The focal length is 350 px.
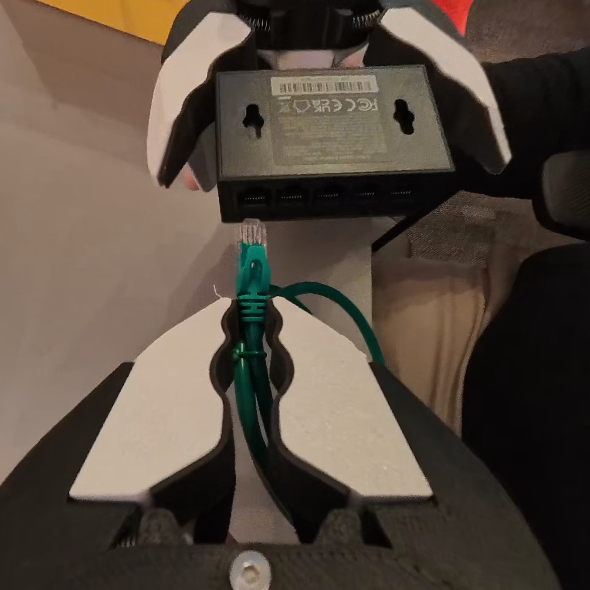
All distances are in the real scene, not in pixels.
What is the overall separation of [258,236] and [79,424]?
90 mm

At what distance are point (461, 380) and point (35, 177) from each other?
405 millimetres

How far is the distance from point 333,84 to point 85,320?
234mm

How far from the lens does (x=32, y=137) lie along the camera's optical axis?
289 millimetres

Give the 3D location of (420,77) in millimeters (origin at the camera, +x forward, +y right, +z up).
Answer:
(150, 45, 80)

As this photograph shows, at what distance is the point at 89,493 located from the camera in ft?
0.181

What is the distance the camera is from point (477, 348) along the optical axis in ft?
1.092

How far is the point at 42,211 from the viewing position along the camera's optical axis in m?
0.273

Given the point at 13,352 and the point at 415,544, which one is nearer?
the point at 415,544

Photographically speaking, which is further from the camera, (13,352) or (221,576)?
(13,352)

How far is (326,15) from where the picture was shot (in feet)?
0.580

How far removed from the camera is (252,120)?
0.138m

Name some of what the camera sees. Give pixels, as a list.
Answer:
- green ethernet cord (253, 369)

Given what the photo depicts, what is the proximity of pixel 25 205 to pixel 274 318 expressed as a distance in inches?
10.93

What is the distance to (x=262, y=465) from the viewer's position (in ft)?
0.383

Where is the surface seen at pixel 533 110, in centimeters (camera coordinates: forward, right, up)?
(32.7, 18.7, 14.3)

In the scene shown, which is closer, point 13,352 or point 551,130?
point 13,352

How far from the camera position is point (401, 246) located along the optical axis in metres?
1.175
